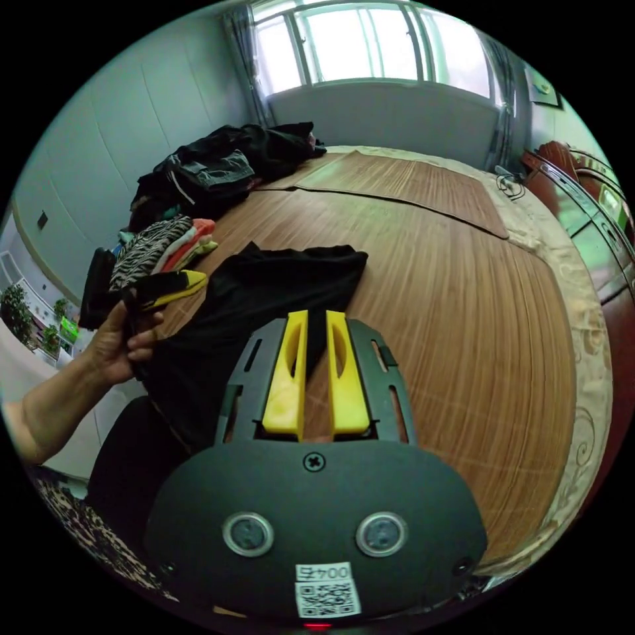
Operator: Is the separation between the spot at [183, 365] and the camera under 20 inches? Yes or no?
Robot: yes
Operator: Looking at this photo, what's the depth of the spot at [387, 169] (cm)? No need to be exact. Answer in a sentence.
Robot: From where the picture was taken, the spot at [387, 169] is about 62 centimetres away.
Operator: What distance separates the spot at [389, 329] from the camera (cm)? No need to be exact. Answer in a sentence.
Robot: The spot at [389, 329] has a depth from the camera of 27 centimetres.
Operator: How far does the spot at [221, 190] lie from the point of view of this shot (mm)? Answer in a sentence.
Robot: The estimated depth of the spot at [221, 190] from the camera is 547 millimetres.
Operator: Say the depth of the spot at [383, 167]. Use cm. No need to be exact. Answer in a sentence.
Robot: The spot at [383, 167] sits 64 centimetres from the camera.
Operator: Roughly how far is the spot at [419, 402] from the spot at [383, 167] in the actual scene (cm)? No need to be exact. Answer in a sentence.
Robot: A string stretched from the spot at [419, 402] to the spot at [383, 167] would measure 93 centimetres.
